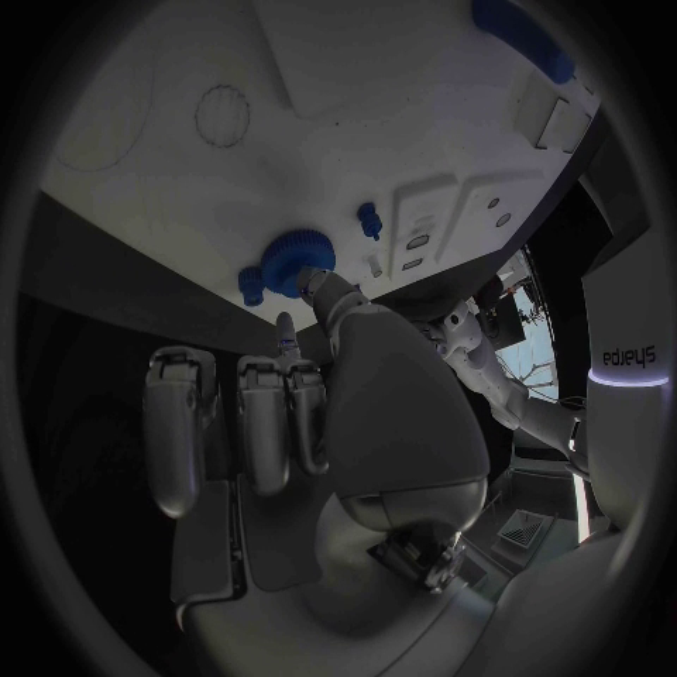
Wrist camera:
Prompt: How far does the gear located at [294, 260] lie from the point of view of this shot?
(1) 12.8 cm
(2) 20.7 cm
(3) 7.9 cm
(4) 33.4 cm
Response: (1) 12.8 cm

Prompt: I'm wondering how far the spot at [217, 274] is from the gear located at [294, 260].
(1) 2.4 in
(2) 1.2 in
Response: (1) 2.4 in

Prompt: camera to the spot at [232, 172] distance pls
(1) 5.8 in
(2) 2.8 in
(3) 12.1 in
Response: (2) 2.8 in

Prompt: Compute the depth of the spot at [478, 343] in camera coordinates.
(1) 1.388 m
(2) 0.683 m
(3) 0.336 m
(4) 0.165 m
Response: (3) 0.336 m

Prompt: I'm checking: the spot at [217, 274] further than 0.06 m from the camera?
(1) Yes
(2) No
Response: (1) Yes

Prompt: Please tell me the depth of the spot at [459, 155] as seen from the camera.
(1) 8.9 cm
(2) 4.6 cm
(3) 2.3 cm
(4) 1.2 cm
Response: (1) 8.9 cm

